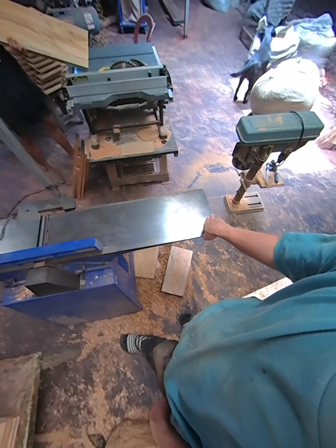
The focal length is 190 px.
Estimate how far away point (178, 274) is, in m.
1.469
